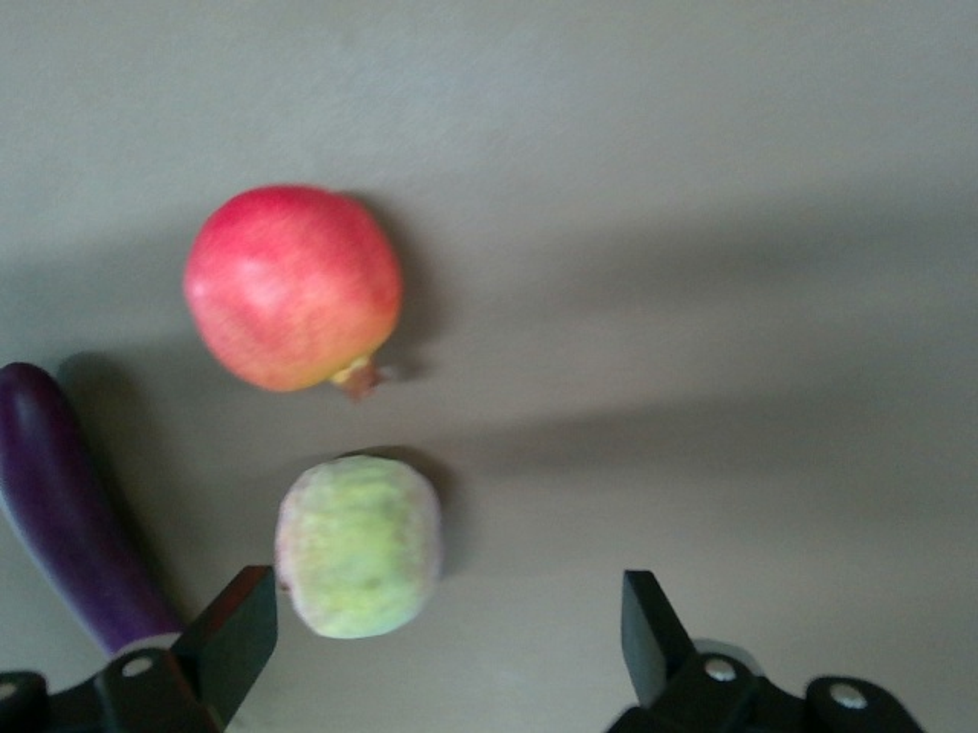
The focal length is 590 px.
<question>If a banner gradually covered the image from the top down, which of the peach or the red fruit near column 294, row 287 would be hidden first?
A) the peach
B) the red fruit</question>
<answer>B) the red fruit</answer>
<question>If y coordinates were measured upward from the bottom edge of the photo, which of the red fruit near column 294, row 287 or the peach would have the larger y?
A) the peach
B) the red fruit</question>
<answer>B) the red fruit</answer>
